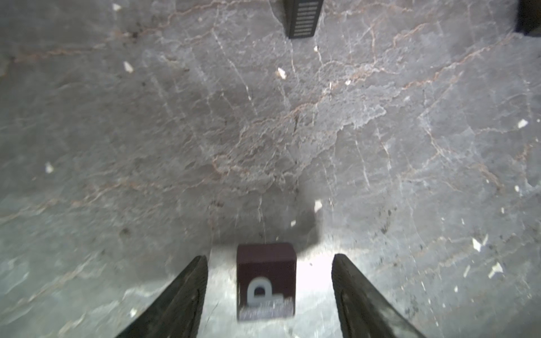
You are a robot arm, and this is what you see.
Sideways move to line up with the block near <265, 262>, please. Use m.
Left 0.002 m.
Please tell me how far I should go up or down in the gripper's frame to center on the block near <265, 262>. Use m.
Up 0.007 m.
